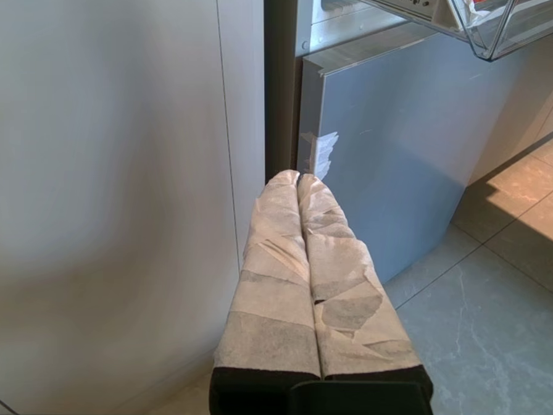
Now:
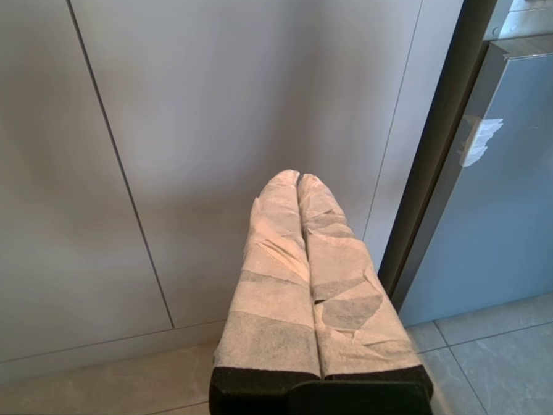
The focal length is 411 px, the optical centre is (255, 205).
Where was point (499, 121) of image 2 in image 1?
[334, 135]
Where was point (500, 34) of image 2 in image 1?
[310, 47]
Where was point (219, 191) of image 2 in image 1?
[49, 289]
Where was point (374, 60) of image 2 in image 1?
[188, 101]
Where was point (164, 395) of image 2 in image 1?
out of view
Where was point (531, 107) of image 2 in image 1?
[359, 114]
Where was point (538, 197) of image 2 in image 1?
[389, 187]
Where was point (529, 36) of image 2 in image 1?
[337, 44]
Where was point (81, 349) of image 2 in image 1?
out of view
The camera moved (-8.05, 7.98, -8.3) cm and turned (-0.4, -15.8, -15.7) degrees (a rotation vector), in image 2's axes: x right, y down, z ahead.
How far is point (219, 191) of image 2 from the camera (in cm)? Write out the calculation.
In image 1: (49, 289)
Lens distortion: small
With the camera's turn undone = (49, 289) rotated by (0.4, 15.8, 15.7) degrees = (163, 240)
Shift in x = 163 - 219 = -56 px
Pixels from centre = 163 - 255 = -92 px
Depth = (focal length × move right - pixels from centre × move ahead) / shift = (411 × (-8.05) - (-92) × (-8.3)) / (-56) = (-3308.55 - 763.6) / (-56) = -4072.15 / (-56) = 72.7 cm
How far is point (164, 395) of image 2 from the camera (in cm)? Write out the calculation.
In image 1: out of view, so can't triangulate
Estimated depth ≈ 101.3 cm
